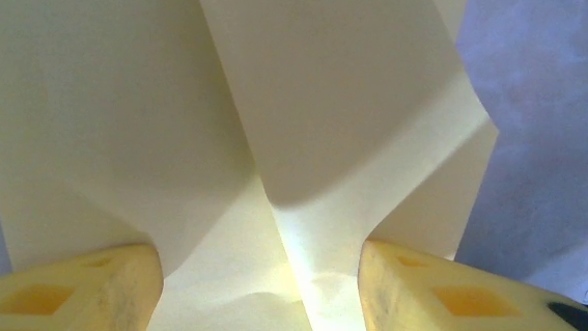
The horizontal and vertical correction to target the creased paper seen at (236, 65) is 0.3 cm left and 4.4 cm up.
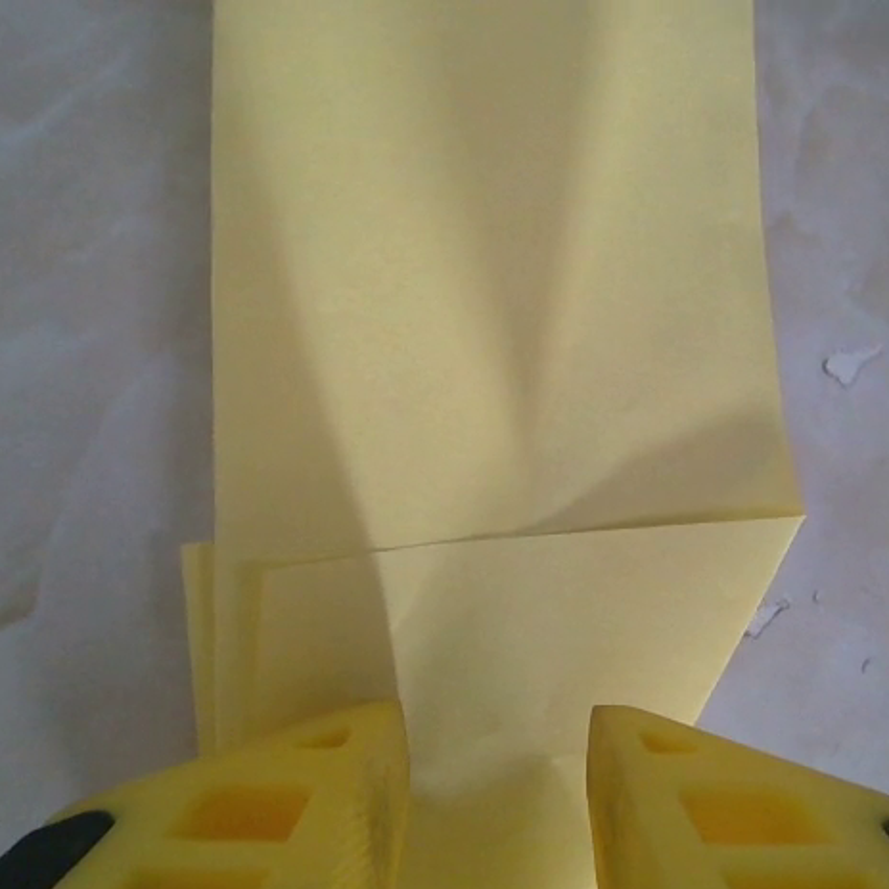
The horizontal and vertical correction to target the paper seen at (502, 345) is 0.1 cm right and 4.1 cm up.
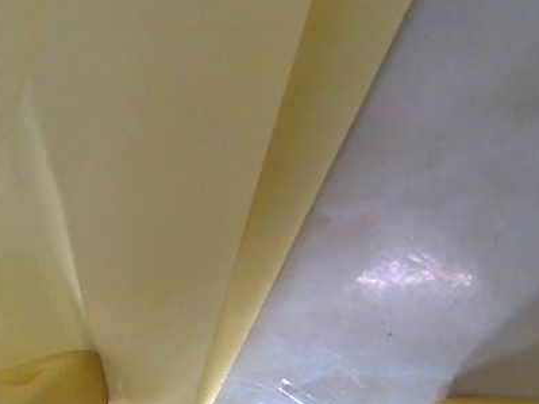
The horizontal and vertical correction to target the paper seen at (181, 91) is 1.8 cm left and 5.2 cm up.
